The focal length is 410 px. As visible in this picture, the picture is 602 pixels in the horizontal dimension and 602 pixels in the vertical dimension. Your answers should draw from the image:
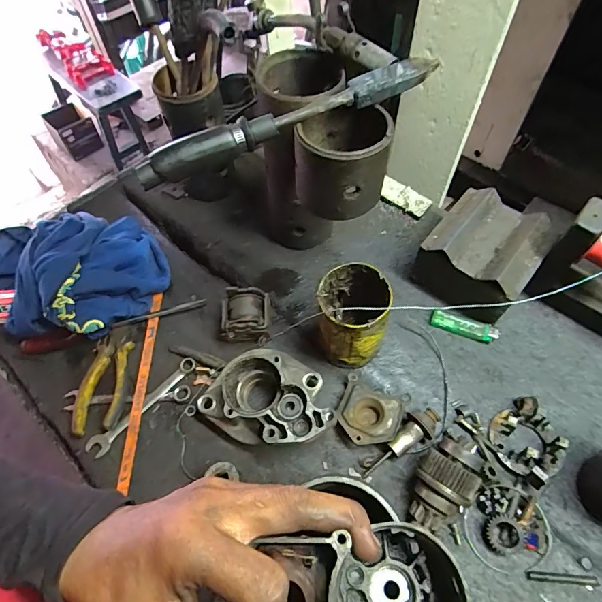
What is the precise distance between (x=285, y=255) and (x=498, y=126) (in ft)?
2.17

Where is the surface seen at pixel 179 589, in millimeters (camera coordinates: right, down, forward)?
(-56, 134, 190)

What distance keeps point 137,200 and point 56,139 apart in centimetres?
224.2

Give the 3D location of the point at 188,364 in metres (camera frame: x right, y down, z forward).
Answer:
(-0.138, 0.079, 0.506)

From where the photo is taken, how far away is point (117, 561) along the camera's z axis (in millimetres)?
203

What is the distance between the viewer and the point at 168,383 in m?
0.49

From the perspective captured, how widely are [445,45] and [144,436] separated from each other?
650mm

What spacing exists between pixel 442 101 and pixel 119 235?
51.9 centimetres

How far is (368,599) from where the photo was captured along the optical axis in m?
0.28

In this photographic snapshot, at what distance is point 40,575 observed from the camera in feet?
0.71

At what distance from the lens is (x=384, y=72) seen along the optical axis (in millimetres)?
363

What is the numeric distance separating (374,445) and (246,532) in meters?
0.26

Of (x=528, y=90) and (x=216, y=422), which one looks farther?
(x=528, y=90)

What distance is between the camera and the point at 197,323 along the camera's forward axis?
1.778 ft

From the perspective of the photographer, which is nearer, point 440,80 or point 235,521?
point 235,521

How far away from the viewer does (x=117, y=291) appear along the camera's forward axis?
1.674 feet

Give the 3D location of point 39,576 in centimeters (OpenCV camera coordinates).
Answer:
(-13.7, 14.4, 21.5)

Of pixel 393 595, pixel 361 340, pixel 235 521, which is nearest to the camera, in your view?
pixel 235 521

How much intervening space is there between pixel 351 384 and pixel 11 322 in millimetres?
422

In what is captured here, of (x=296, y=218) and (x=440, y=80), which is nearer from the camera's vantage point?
(x=296, y=218)

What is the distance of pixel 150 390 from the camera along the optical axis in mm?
497

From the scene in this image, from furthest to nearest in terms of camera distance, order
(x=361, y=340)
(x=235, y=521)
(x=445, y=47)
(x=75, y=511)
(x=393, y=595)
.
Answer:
1. (x=445, y=47)
2. (x=361, y=340)
3. (x=393, y=595)
4. (x=75, y=511)
5. (x=235, y=521)

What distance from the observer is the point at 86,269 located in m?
0.50
